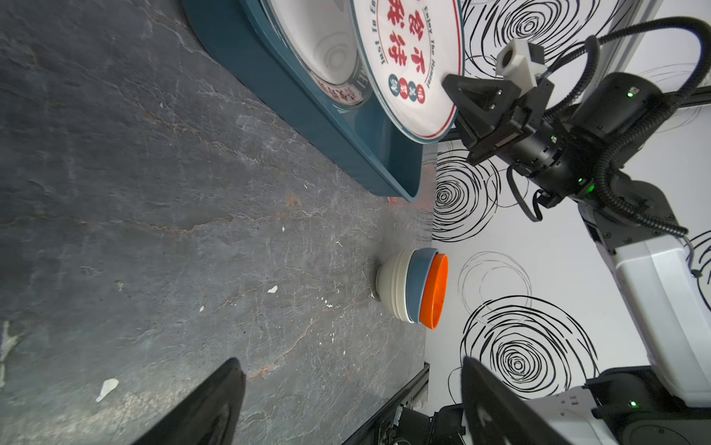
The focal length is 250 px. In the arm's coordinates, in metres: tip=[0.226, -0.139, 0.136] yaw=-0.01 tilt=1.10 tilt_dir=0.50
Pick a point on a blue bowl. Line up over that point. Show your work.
Blue bowl: at (420, 263)
Going straight down, the gripper lands at: (171, 310)
Error right in the picture ≈ 0.294 m
Error up in the picture ≈ -0.006 m (as if seen from straight overhead; perspective puts the point's pixel above the landing spot)
Picture right, in the arm's axes = (cos(yaw), sin(yaw)) = (cos(-0.01), sin(-0.01)) = (1.000, -0.010)
Picture up, in the arm's axes = (-sin(yaw), cos(yaw)) = (0.010, 1.000)
Move = error right × picture right + error up × picture up = 0.294 × (1.000, -0.010) + (-0.006) × (0.010, 1.000) = (0.294, -0.009) m
Goal = tip + move = (0.226, -0.139) + (0.294, -0.009) = (0.520, -0.148) m
Distance to move = √(0.294² + (-0.009)²) = 0.294 m
Lined up before moving (within 0.02 m)? 0.294 ≥ 0.02, so no
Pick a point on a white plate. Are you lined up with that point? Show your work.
White plate: at (398, 26)
Going straight down, the gripper lands at: (171, 310)
Error right in the picture ≈ 0.154 m
Error up in the picture ≈ 0.230 m
Picture right, in the arm's axes = (cos(yaw), sin(yaw)) = (cos(-0.01), sin(-0.01)) = (1.000, -0.010)
Picture up, in the arm's axes = (-sin(yaw), cos(yaw)) = (0.010, 1.000)
Move = error right × picture right + error up × picture up = 0.154 × (1.000, -0.010) + 0.230 × (0.010, 1.000) = (0.156, 0.228) m
Goal = tip + move = (0.226, -0.139) + (0.156, 0.228) = (0.382, 0.089) m
Distance to move = √(0.156² + 0.228²) = 0.276 m
Lined up (within 0.02 m)? 0.276 ≥ 0.02, so no
